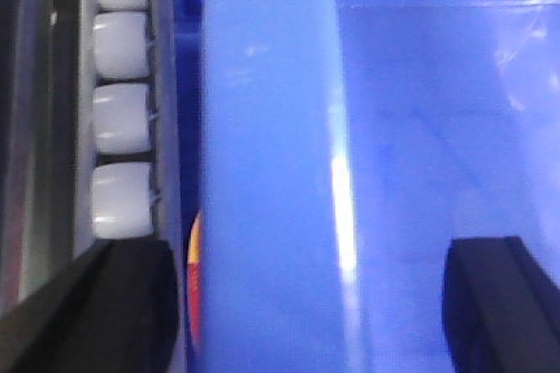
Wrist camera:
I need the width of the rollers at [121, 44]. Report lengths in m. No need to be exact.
0.02 m.
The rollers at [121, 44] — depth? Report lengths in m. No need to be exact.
0.29 m.
